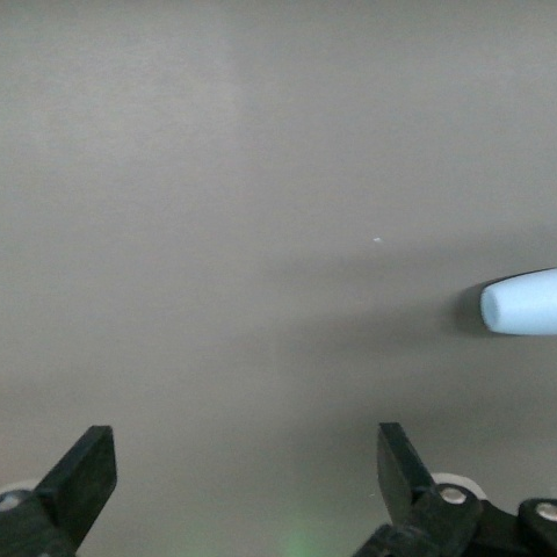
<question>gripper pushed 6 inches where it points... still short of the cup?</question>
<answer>Yes.</answer>
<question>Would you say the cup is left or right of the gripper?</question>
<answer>right</answer>
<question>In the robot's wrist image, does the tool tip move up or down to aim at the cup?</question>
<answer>up</answer>
